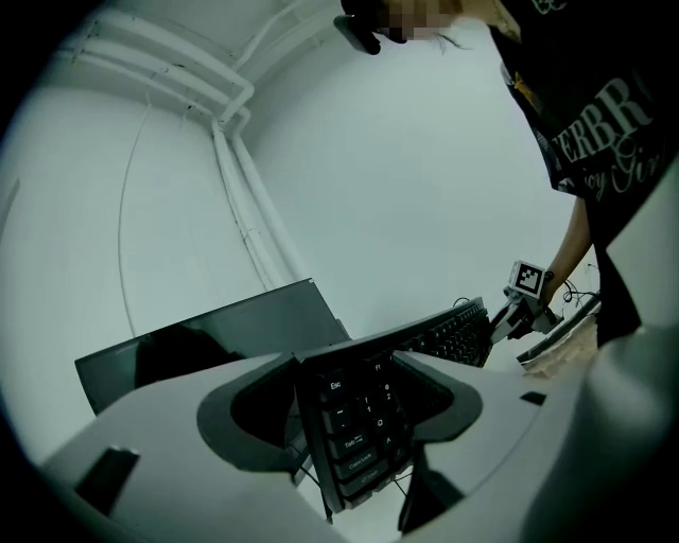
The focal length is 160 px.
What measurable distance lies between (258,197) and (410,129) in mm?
1038

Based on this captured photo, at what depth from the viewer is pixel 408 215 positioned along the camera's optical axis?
81.5cm

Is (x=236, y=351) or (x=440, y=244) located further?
(x=440, y=244)

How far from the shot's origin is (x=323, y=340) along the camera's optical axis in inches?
18.36

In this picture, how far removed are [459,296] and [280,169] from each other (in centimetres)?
151.2

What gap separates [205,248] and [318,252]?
2.122ft

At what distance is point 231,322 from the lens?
286mm

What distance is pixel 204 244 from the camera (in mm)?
523

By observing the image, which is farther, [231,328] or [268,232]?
[268,232]

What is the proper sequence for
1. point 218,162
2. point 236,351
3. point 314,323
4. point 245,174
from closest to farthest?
point 236,351, point 314,323, point 218,162, point 245,174

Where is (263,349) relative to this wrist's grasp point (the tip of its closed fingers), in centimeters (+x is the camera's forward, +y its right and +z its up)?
(20.3, -18.1, -11.5)

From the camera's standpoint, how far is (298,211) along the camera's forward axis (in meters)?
1.056

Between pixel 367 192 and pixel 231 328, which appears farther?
pixel 367 192

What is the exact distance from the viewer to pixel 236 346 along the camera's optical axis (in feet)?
0.884

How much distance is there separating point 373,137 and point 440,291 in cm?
100.4

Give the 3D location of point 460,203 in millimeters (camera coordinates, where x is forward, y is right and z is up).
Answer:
(710, 634, 375)

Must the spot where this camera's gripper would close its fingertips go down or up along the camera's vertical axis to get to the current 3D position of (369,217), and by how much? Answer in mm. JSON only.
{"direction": "up", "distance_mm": 371}

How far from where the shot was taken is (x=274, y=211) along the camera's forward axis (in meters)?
0.922

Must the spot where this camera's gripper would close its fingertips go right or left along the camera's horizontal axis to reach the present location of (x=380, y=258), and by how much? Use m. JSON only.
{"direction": "right", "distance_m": 0.207}

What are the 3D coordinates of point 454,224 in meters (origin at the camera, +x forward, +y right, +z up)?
(0.738, 0.595, 0.259)

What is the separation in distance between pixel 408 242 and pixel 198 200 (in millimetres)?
1082

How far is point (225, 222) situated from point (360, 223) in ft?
2.358

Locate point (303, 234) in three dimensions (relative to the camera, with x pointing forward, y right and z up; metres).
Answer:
(1.059, -0.263, 0.258)

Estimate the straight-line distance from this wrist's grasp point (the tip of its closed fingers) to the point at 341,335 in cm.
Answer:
47.2

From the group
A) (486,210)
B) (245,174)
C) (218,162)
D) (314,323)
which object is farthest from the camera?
(245,174)

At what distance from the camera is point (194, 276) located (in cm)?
44.5

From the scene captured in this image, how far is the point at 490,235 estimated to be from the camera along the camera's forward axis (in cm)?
67.4
